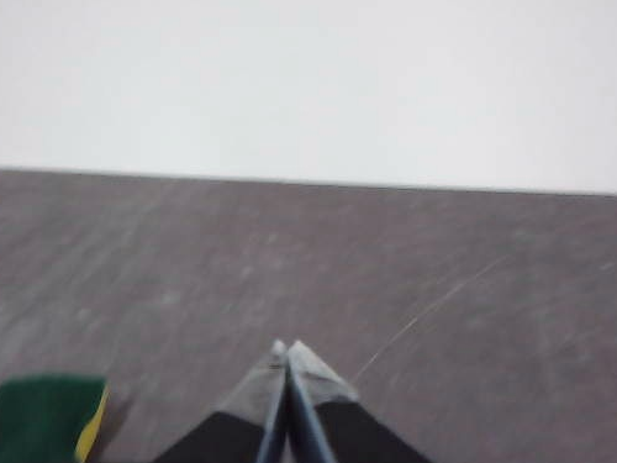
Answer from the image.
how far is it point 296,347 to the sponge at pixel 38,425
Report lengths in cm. 26.5
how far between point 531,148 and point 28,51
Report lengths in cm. 69.4
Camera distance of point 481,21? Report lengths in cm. 71.1
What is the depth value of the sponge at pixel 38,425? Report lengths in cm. 32.1
